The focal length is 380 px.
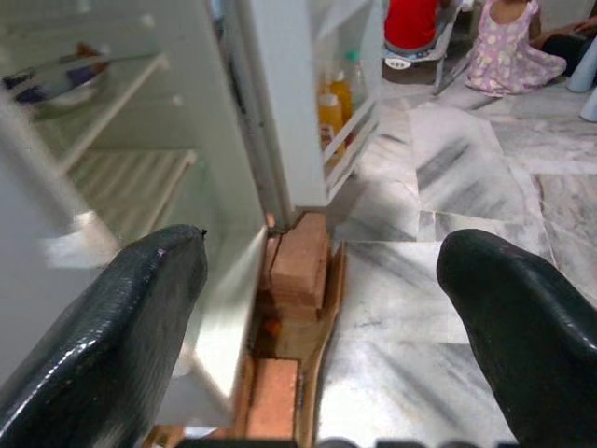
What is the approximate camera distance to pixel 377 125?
3.399 ft

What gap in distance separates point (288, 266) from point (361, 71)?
511 mm

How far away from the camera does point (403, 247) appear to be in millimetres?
1106

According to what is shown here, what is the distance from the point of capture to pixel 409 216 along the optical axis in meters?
1.19

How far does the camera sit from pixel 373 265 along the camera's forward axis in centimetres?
107.4

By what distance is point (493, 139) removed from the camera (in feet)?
4.70

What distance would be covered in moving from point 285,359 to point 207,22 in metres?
0.72

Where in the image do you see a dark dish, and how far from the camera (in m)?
(56,84), 0.488 m

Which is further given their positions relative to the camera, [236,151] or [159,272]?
[236,151]

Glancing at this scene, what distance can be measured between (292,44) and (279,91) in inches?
3.38

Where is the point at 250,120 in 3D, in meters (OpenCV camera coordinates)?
(-0.091, -0.188, 0.687)

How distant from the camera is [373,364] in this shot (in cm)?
88.3

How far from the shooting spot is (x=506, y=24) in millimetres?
1508

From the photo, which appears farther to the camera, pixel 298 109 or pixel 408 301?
pixel 408 301

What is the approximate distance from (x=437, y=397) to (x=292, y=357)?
334mm

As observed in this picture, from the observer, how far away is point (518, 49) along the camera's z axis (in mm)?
1553

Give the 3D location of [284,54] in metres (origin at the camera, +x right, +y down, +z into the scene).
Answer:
(-0.027, -0.278, 0.618)
